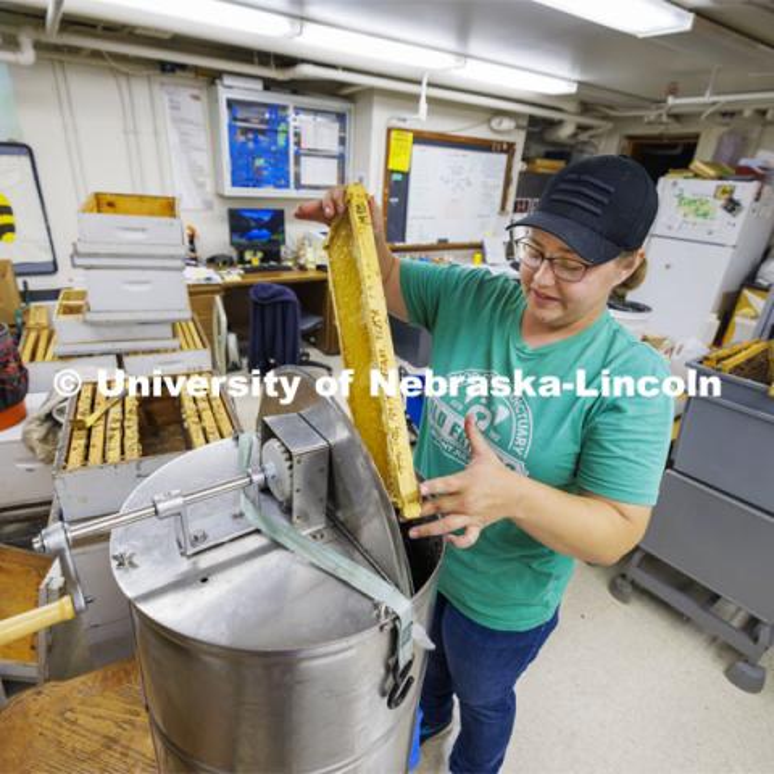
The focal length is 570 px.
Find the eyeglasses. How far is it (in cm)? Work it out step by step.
Location: (539, 257)
Endpoints: (513, 247), (584, 276)
Size in the image = √((584 - 513)² + (276 - 247)²) = 77 px
True size ≈ 13.3 cm
Depth = focal length · true size / size in the image = 570 · 13.3 / 77 = 98.5 cm
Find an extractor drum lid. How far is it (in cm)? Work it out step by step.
Location: (252, 561)
Endpoints: (116, 578), (397, 532)
Size in the image = √((397 - 116)² + (578 - 532)²) = 285 px
True size ≈ 40.1 cm
Depth = focal length · true size / size in the image = 570 · 40.1 / 285 = 80.2 cm
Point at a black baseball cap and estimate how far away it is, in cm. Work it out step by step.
Location: (597, 207)
Endpoints: (508, 226), (657, 195)
Size in the image = √((657 - 508)² + (226 - 195)²) = 152 px
True size ≈ 24.6 cm
Depth = focal length · true size / size in the image = 570 · 24.6 / 152 = 92.2 cm
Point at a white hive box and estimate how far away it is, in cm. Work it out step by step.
Location: (99, 332)
Endpoints: (54, 315), (171, 337)
Size in the image = √((171 - 54)² + (337 - 315)²) = 119 px
True size ≈ 41.3 cm
Depth = focal length · true size / size in the image = 570 · 41.3 / 119 = 197.8 cm
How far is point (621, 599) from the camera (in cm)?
208.3
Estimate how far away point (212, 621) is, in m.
0.750
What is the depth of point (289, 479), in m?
0.844
